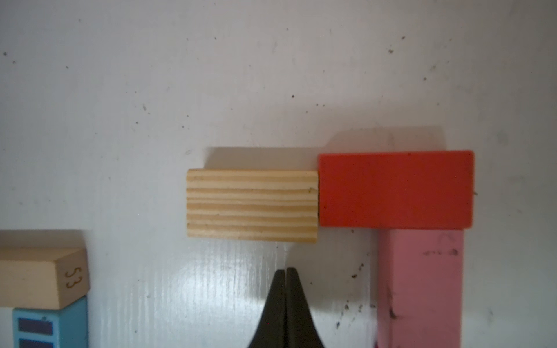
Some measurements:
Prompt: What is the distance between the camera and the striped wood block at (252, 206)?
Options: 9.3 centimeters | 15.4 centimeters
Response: 9.3 centimeters

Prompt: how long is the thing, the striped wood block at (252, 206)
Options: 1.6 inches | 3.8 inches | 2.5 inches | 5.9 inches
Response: 2.5 inches

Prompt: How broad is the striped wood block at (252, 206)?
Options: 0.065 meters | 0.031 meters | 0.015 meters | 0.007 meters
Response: 0.031 meters

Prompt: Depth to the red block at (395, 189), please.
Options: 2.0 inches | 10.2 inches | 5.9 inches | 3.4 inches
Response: 3.4 inches

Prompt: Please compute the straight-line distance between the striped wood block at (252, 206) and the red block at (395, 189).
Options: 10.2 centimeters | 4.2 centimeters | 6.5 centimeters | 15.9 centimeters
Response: 6.5 centimeters

